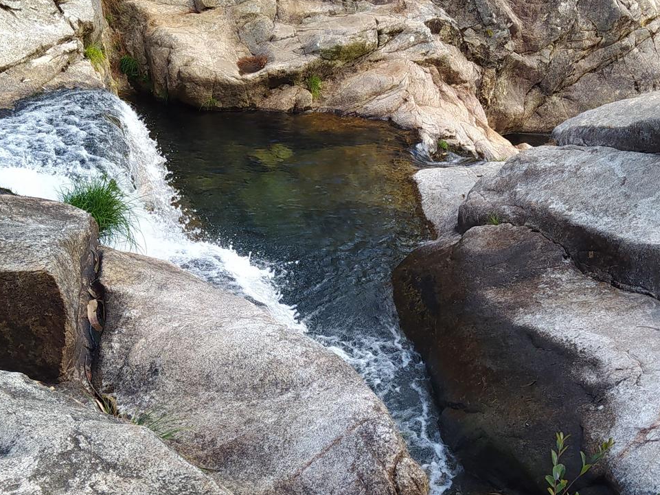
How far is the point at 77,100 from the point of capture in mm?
10561

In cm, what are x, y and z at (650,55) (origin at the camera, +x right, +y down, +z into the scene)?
(683, -408, 1821)

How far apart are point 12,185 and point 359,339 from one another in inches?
145

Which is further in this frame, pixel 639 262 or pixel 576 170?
pixel 576 170

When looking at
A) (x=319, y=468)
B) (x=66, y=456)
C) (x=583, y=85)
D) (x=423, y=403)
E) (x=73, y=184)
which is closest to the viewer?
(x=66, y=456)

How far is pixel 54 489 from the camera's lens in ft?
12.4

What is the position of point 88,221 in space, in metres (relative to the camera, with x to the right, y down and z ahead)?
(-1.78, -0.18, 6.41)

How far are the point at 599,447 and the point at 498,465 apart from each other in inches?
33.0

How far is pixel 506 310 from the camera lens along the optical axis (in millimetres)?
7478

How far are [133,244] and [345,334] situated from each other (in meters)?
2.26

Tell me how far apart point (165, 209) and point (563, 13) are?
11182 mm

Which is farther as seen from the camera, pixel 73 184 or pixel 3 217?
pixel 73 184

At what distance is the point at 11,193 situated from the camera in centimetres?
732

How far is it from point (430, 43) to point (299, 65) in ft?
9.14

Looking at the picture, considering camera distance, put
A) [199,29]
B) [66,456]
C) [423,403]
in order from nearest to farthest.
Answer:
[66,456] < [423,403] < [199,29]

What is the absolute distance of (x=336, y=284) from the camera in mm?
9082

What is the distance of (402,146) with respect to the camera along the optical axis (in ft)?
45.4

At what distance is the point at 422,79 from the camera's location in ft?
51.1

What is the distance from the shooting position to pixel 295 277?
9.17 metres

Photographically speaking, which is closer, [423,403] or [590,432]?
[590,432]

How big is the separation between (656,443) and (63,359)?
3839 millimetres

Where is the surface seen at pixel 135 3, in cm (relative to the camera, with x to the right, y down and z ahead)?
(-344, -431, 1557)

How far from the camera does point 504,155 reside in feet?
49.1
